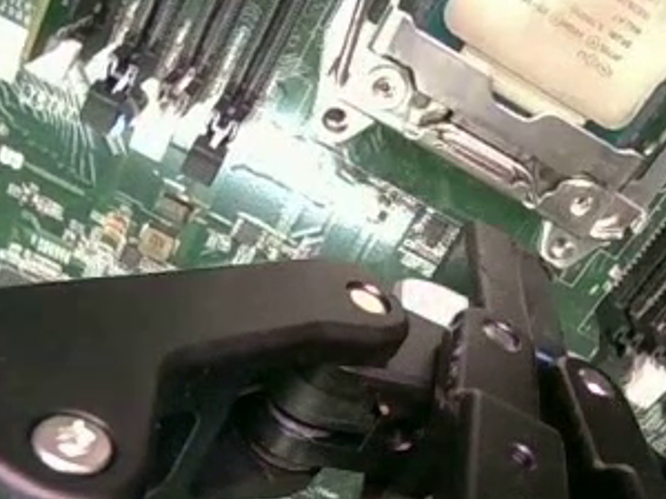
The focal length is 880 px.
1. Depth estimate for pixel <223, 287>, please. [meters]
0.105
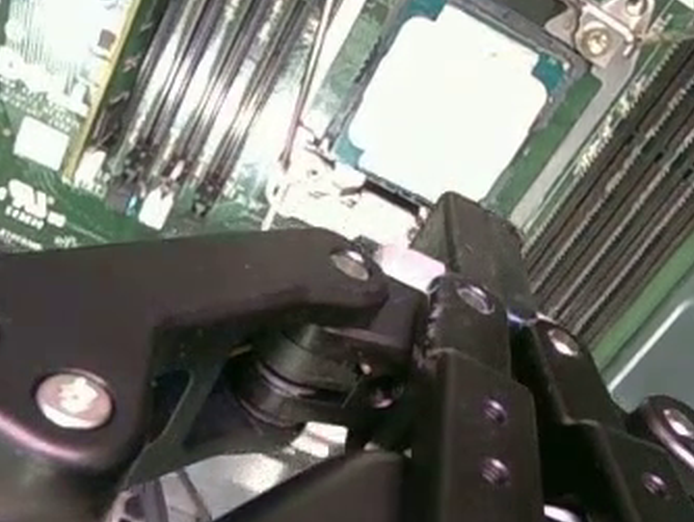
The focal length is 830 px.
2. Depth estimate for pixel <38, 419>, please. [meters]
0.069
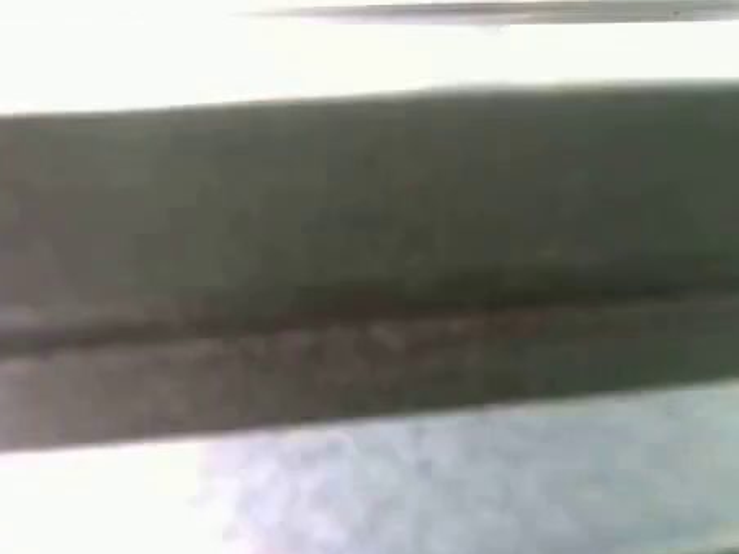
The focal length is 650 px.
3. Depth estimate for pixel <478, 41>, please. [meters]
0.217
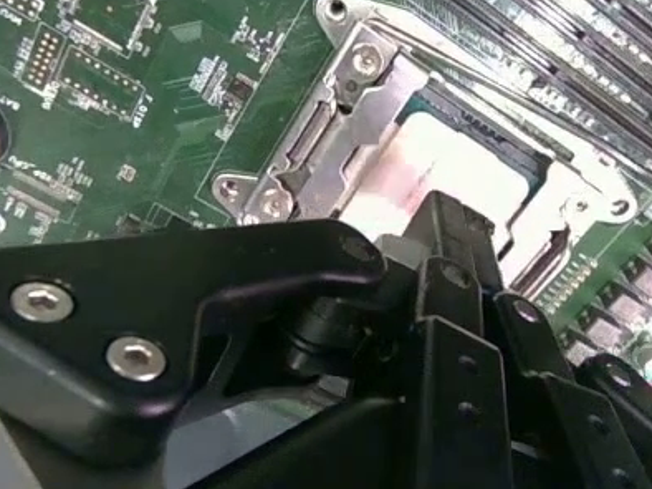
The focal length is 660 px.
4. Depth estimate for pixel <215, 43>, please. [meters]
0.170
